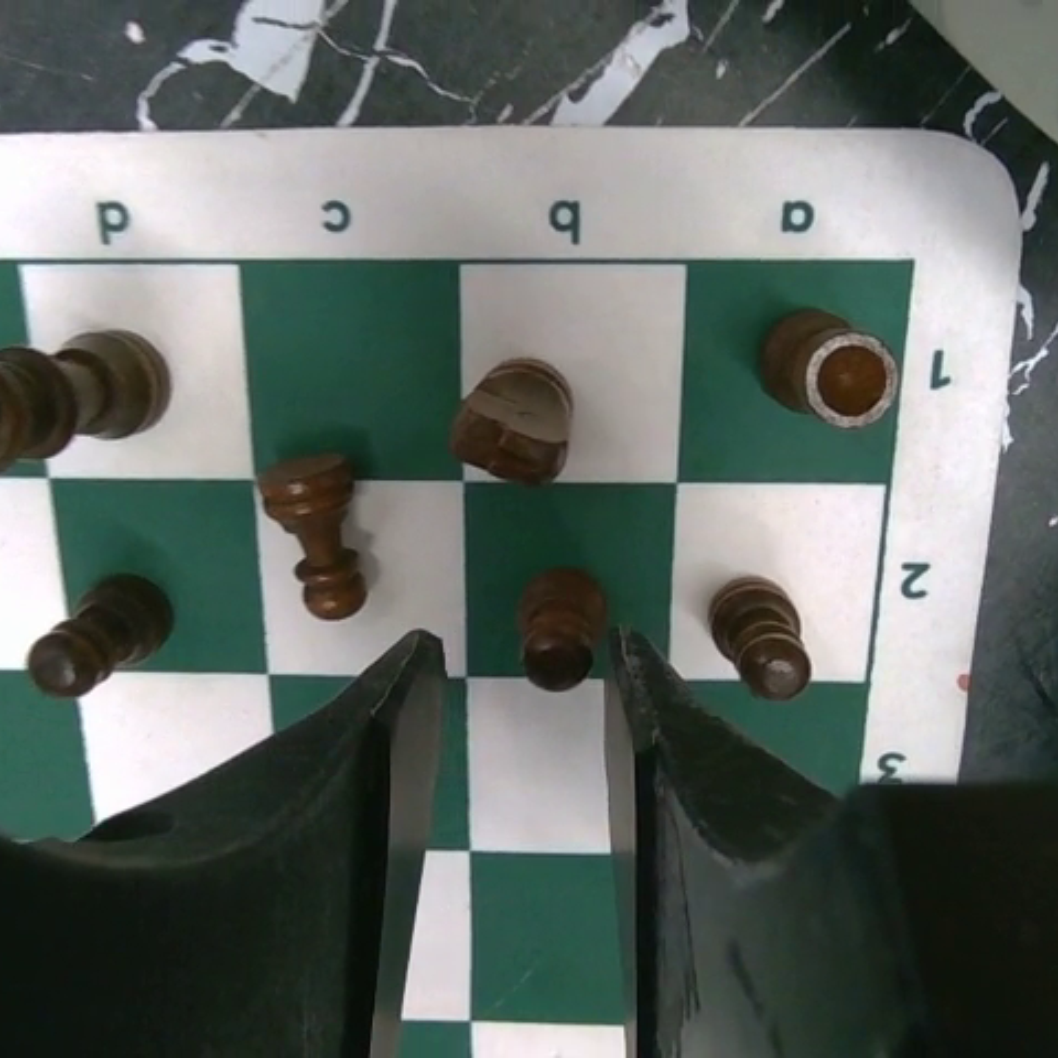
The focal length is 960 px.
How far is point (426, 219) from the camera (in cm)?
15.5
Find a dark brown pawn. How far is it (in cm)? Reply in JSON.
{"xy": [115, 629], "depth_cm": 16.1}
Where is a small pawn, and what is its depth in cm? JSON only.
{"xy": [563, 596], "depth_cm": 16.3}
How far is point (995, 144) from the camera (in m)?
0.15
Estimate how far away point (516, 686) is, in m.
0.18
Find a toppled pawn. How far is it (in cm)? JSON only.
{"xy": [750, 607], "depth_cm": 16.3}
